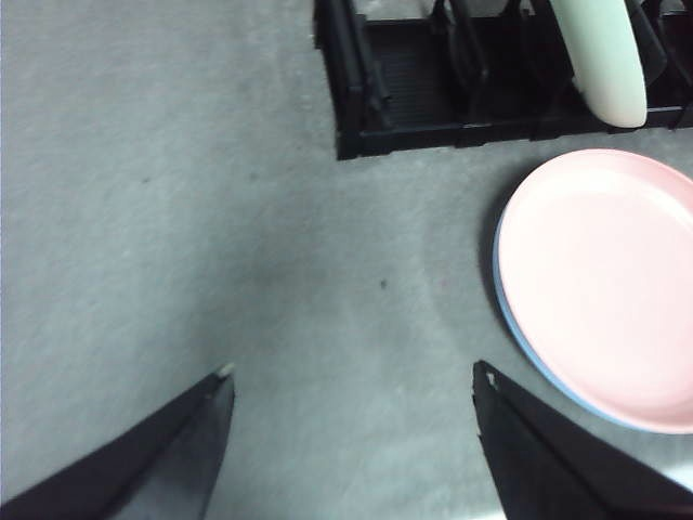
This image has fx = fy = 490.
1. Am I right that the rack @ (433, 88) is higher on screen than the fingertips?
yes
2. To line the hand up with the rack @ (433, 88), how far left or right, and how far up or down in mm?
62 millimeters right, then 62 millimeters up
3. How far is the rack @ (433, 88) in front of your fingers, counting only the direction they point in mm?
roughly 314 millimeters
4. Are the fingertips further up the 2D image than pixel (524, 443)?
yes
